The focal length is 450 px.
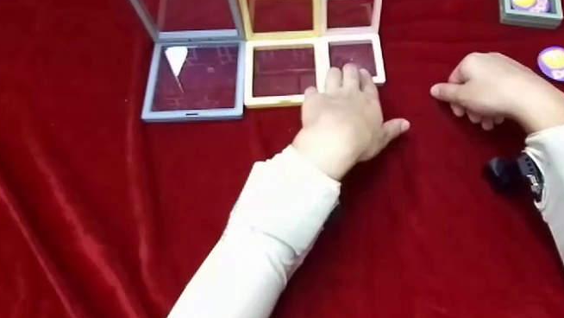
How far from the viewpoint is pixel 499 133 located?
46.6 cm

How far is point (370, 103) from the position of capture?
1.370ft

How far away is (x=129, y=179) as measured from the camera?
18.97 inches

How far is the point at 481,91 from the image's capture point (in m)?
0.418

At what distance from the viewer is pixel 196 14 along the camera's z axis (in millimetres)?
592

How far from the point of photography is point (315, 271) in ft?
1.415

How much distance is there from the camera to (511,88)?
0.399 metres

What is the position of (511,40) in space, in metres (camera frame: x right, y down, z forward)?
(0.278, -0.142, 0.518)

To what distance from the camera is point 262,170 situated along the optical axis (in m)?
0.380

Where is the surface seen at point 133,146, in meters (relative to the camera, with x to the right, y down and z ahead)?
(-0.156, -0.015, 0.498)

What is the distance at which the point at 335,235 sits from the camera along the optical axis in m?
0.445
